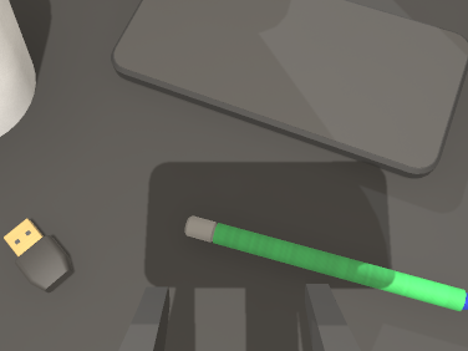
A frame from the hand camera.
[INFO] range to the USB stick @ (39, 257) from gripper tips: 10.3 centimetres
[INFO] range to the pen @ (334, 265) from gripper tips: 7.3 centimetres
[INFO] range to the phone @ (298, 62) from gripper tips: 12.9 centimetres
